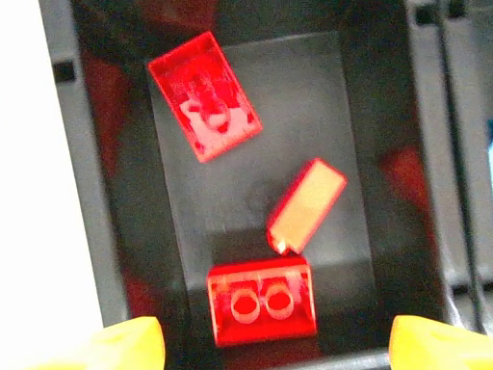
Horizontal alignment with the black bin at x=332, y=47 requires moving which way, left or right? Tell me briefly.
I'd say right.
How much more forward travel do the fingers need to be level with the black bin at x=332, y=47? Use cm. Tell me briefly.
13.4 centimetres in the pointing direction.
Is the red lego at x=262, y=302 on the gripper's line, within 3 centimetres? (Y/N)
N
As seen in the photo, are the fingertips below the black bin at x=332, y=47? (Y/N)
Y.
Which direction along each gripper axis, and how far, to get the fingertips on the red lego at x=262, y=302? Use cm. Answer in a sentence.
Move the gripper 0.6 centimetres left, 4.9 centimetres down and 6.8 centimetres forward.
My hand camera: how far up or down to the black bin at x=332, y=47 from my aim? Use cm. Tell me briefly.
Looks like 5.7 centimetres up.
